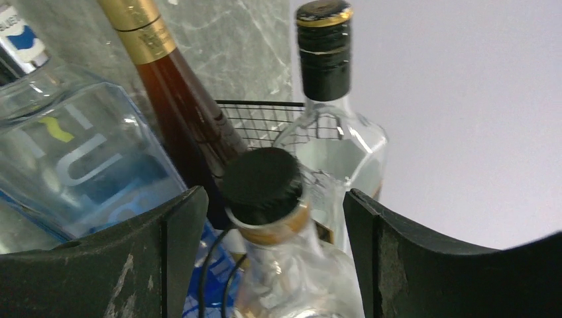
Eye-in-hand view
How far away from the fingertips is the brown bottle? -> 0.10 m.
